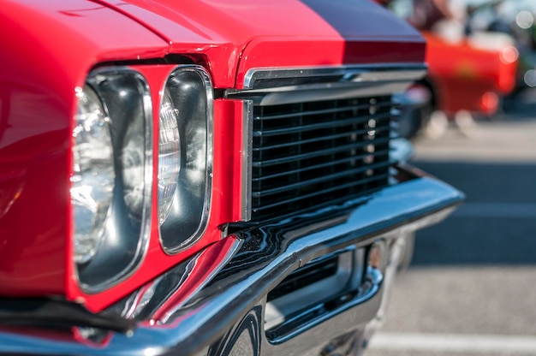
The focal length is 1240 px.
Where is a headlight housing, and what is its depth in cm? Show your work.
Position in the image: (110, 176)
Opposite edges: (105, 287), (117, 68)
Span in pixels = sqrt((117 - 105)^2 + (287 - 68)^2) = 219 px
True span ≈ 18.5 cm
Distance = focal length * true span / span in pixels = 1240 * 18.5 / 219 = 104.7 cm
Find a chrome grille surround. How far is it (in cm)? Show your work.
Position in the image: (317, 135)
Opposite edges: (241, 190), (419, 63)
Span in pixels = sqrt((419 - 241)^2 + (190 - 63)^2) = 219 px
True span ≈ 24.0 cm
Distance = focal length * true span / span in pixels = 1240 * 24.0 / 219 = 135.9 cm
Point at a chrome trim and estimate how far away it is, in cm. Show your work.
Position in the image: (145, 190)
Opposite edges: (120, 282), (140, 74)
Span in pixels = sqrt((140 - 120)^2 + (282 - 74)^2) = 209 px
True span ≈ 17.9 cm
Distance = focal length * true span / span in pixels = 1240 * 17.9 / 209 = 106.2 cm
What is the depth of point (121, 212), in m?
1.053
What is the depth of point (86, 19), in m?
1.057
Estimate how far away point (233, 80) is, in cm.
118.5
